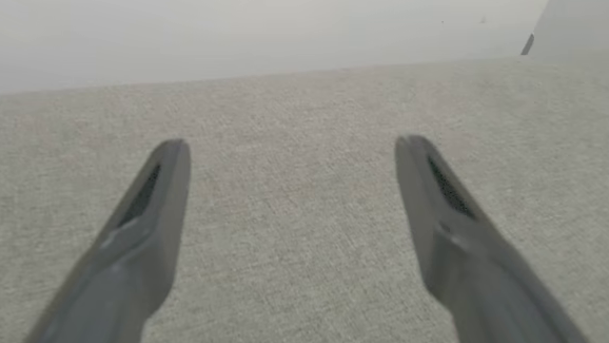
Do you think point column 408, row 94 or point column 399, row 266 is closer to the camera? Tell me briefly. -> It looks like point column 399, row 266 is nearer.
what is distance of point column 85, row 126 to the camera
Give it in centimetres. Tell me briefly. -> Roughly 26.3 centimeters.
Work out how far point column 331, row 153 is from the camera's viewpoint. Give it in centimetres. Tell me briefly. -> 27.5 centimeters from the camera.
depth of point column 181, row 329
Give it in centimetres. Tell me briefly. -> I'd say 19.5 centimeters.
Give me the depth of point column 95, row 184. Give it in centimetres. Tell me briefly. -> About 23.6 centimeters.
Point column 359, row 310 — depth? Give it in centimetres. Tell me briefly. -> 21.1 centimeters or so.
